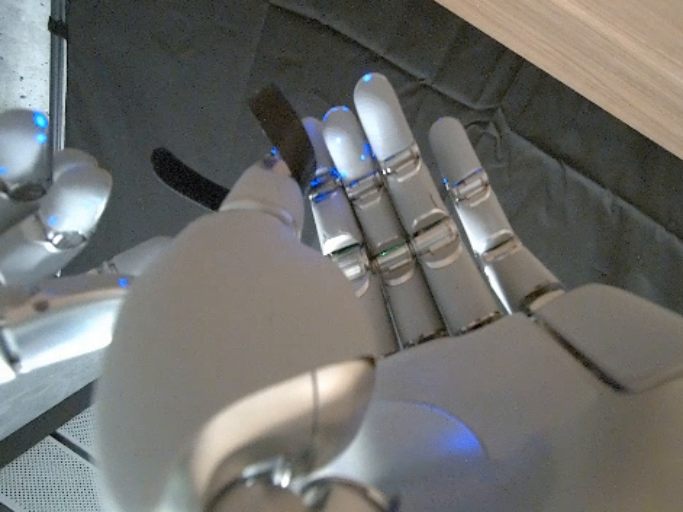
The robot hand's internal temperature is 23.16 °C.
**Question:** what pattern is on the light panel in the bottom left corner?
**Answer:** Small dots in a grid

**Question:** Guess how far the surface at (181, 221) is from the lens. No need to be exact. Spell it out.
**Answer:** seven hundred five millimetres

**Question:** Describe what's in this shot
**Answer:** A silvery robotic hand pinches a black strap-like strip above a creased dark cloth, with part of another metallic hand at the left and a wood-grain surface at the top right.

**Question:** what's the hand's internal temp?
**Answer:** The hand's internal temperature is 23.16 °C.

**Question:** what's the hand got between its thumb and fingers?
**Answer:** A black strap-like strip

